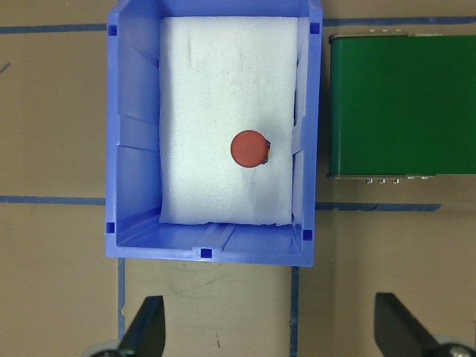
Euclidean distance, fingertips → the red button near column 250, row 146?
210mm
